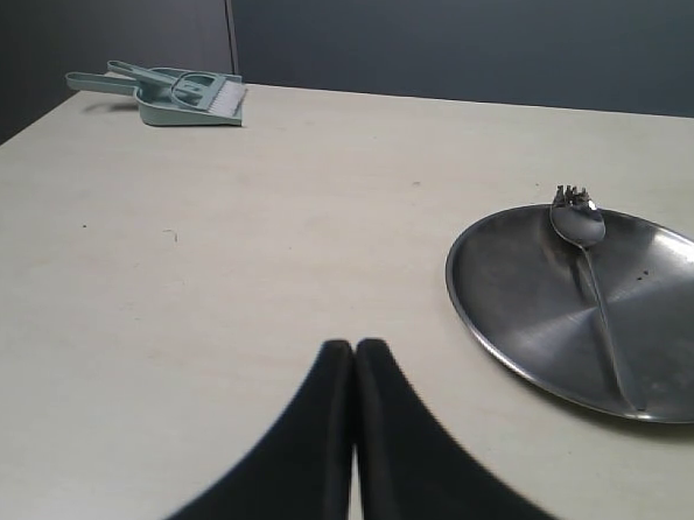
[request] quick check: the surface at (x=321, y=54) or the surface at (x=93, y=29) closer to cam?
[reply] surface at (x=321, y=54)
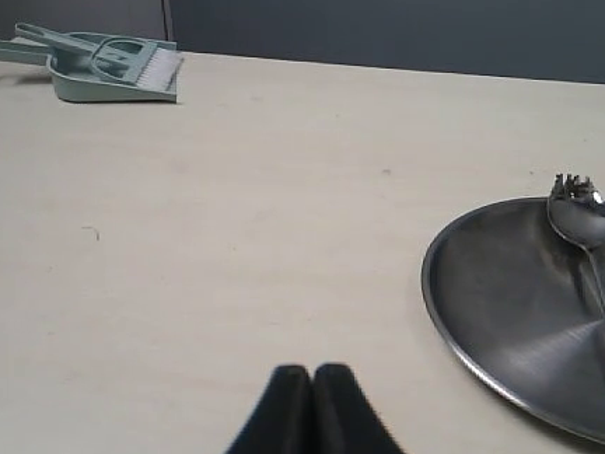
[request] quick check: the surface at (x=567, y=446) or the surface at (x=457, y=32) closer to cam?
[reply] surface at (x=567, y=446)
